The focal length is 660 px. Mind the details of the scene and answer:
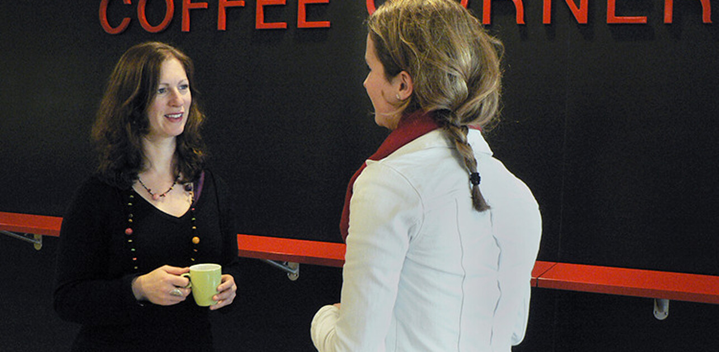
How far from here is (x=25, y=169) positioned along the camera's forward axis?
3633 mm

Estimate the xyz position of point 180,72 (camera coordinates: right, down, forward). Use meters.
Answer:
(-0.52, -0.30, 1.92)

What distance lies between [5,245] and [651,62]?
345 cm

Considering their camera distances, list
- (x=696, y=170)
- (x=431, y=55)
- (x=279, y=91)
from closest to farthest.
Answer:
1. (x=431, y=55)
2. (x=696, y=170)
3. (x=279, y=91)

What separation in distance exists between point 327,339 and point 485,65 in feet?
1.87

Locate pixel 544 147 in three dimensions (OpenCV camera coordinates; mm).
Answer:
(744, -115, 2654)

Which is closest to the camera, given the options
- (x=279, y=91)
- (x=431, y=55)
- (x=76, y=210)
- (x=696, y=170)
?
(x=431, y=55)

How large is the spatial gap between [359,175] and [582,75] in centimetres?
166

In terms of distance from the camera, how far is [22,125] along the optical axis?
363 centimetres

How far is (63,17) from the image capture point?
3473 millimetres

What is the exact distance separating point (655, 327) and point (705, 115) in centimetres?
85

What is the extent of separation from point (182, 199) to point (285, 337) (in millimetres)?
1463

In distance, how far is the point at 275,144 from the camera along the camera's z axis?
3098mm

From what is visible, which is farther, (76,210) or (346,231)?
(76,210)

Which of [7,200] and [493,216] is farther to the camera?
[7,200]

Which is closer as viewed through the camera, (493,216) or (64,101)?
(493,216)

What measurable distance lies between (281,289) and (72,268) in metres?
1.54

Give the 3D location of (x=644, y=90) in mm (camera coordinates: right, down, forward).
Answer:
(1089, -326, 2531)

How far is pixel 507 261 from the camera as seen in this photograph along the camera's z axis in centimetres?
125

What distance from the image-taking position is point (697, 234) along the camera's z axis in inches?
99.0

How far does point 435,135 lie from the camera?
1179 millimetres

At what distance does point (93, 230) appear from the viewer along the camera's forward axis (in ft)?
5.61

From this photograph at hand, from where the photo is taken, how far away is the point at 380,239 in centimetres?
109
